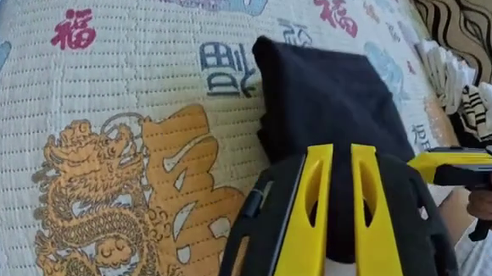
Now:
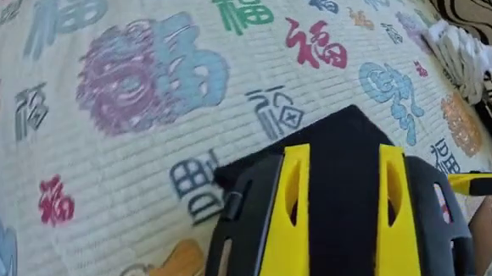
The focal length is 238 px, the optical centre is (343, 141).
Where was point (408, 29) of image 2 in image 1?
[405, 36]
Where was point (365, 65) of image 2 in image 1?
[369, 43]
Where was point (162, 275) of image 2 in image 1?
[156, 131]
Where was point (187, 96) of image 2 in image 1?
[232, 0]
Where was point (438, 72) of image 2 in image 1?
[424, 76]
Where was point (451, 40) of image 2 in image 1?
[440, 54]
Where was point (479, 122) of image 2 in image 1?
[452, 128]
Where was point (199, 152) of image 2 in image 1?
[231, 42]
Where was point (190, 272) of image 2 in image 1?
[188, 136]
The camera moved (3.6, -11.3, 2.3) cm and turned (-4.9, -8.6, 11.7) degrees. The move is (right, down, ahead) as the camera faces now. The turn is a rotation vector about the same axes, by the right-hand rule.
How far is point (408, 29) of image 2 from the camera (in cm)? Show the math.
Match in image 1: (405, 36)
Lens distortion: too large to triangulate
Depth by eye ≈ 57.5 cm
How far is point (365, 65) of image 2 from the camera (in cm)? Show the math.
Match in image 1: (369, 43)
Lens distortion: too large to triangulate
Depth by eye ≈ 40.0 cm
